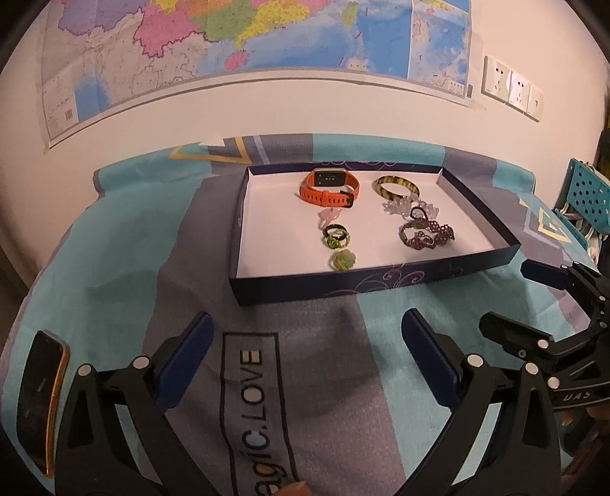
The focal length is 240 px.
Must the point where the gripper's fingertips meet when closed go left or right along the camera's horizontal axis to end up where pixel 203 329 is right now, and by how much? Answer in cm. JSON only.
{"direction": "left", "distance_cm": 4.7}

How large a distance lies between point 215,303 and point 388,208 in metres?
0.211

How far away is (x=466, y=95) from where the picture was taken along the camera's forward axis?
0.989 feet

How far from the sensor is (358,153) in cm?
35.9

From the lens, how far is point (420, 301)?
0.566ft

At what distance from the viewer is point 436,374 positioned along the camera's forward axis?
0.069m

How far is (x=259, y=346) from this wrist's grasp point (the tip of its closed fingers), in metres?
0.048

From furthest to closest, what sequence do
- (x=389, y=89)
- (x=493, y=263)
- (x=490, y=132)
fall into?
(x=490, y=132) → (x=389, y=89) → (x=493, y=263)

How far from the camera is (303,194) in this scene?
26.6cm

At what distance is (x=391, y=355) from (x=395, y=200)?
0.620 ft

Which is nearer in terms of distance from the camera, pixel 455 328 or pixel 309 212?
pixel 455 328

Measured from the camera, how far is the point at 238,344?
0.145 metres

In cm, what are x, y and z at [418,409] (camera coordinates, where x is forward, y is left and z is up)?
(11.0, -7.1, -10.4)

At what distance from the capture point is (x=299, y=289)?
16.3cm

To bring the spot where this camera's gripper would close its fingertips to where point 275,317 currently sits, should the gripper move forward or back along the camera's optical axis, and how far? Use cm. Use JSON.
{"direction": "forward", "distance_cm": 3.2}

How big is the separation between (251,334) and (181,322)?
0.184ft

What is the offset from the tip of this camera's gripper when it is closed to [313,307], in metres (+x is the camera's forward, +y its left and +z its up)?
(0.040, -0.006, -0.011)

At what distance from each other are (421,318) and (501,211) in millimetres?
335

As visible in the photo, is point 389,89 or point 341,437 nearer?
point 341,437

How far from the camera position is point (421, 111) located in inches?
13.05

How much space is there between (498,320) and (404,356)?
70mm

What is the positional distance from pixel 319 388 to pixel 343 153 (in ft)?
1.103

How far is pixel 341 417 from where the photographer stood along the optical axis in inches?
4.36

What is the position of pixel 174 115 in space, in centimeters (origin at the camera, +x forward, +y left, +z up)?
(30.1, 22.0, 21.8)

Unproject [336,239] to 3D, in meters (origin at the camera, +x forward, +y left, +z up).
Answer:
(0.215, -0.027, 0.006)

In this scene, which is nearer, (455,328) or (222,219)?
(455,328)

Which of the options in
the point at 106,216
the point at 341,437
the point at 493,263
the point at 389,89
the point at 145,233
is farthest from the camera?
the point at 389,89
